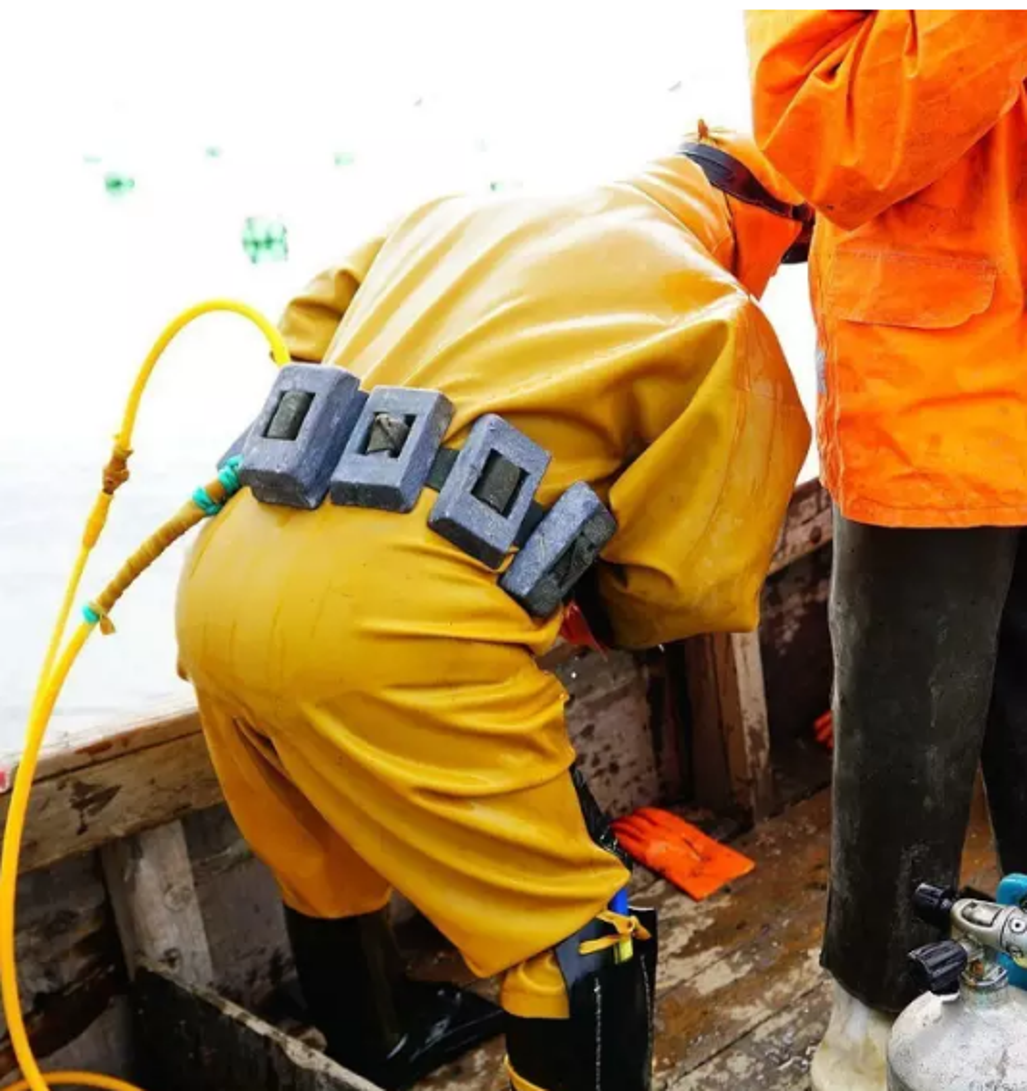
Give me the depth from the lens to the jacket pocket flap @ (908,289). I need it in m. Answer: Somewhere near 2.24 m.
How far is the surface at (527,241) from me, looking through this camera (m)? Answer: It's about 2.35 m away.
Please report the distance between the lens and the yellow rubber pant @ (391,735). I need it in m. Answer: About 2.21 m from the camera.
